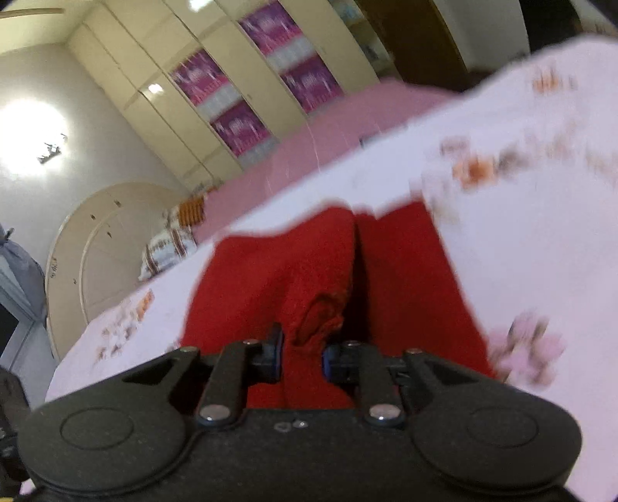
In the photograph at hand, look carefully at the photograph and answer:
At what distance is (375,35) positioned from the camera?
6.806 feet

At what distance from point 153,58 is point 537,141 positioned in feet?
8.93

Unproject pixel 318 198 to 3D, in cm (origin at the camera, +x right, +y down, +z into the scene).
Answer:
(1.9, -8.7, 38.4)

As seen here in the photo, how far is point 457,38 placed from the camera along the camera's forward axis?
202.2 cm

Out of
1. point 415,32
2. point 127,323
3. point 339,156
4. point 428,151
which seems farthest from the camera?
point 415,32

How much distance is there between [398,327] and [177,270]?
48.3cm

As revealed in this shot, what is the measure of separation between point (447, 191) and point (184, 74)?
2.53m

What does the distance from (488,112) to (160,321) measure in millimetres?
584

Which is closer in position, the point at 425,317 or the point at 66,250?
the point at 425,317

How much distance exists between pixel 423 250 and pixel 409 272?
0.076 feet

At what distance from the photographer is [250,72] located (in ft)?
6.47

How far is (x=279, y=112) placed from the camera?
87.21 inches

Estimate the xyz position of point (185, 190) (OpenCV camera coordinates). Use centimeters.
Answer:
(-111.3, -66.8, 248.6)

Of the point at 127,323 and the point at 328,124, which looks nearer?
the point at 127,323

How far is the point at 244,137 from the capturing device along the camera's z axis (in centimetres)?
232.8

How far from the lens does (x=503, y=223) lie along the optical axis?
0.617ft

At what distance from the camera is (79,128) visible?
59.03 inches

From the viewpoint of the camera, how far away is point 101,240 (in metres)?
1.39

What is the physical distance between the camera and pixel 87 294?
1185 millimetres

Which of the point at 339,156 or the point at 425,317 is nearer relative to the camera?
the point at 425,317

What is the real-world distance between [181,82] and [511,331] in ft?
8.77

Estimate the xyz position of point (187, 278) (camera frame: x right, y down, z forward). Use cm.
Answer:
(-20.3, 2.9, 47.0)

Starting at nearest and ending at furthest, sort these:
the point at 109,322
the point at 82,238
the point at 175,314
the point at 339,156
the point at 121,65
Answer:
the point at 175,314 < the point at 109,322 < the point at 339,156 < the point at 82,238 < the point at 121,65
